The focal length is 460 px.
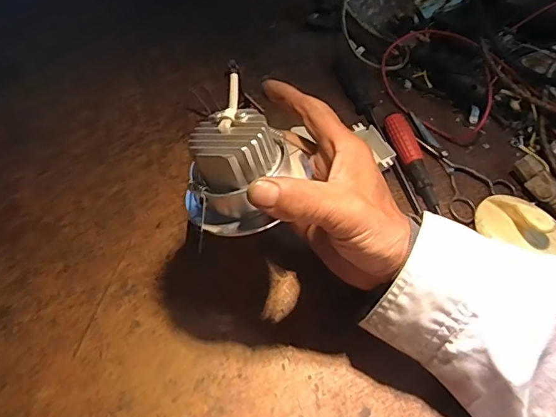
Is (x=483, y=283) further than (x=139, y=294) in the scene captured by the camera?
No

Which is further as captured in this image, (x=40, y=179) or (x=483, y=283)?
(x=40, y=179)

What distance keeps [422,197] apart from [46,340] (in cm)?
32.0

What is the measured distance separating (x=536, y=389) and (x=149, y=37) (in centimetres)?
48.0

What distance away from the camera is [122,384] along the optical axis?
0.32 metres

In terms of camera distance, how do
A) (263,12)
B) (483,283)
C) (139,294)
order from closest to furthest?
1. (483,283)
2. (139,294)
3. (263,12)

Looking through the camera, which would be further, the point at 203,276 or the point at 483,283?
the point at 203,276

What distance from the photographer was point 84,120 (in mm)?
427

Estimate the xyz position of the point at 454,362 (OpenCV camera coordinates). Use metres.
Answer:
(0.113, 0.098, 0.296)

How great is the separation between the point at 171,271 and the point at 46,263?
94 millimetres

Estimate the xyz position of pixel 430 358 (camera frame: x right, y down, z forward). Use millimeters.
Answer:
(101, 98, 305)

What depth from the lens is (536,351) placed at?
282mm

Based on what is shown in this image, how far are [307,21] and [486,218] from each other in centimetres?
30.2

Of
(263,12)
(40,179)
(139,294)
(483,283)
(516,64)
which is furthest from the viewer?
(263,12)

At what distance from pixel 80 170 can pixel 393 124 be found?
11.36 inches

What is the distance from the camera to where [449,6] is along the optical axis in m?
0.54

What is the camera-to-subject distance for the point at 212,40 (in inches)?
19.79

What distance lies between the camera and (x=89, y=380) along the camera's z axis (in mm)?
319

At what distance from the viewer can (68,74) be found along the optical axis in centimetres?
44.7

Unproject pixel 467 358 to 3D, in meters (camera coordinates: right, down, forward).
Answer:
(0.119, 0.094, 0.291)

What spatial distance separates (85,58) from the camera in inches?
18.24

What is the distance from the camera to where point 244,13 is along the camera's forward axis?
1.766ft

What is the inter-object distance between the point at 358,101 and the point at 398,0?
0.17 m
